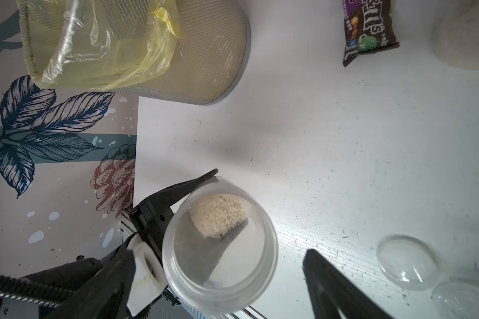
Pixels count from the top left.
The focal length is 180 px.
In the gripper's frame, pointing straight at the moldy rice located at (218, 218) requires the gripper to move down.
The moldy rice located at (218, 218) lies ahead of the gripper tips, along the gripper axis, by 8.3 cm.
